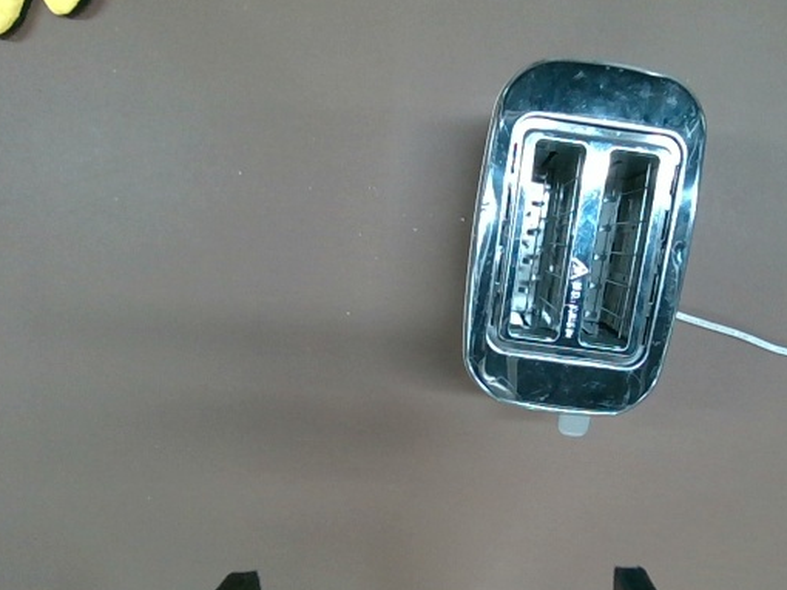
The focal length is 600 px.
Query: Say the depth of the toaster @ (584,300).
A: 434 millimeters
B: 946 millimeters
Result: A: 434 millimeters
Query: What's the end-to-end length of the toaster @ (584,300)?
A: 242 millimeters
B: 141 millimeters
C: 83 millimeters
Result: A: 242 millimeters
Query: Quick one: is the toaster @ (584,300) under 200 millimeters wide?
A: Yes
B: No
Result: A: Yes
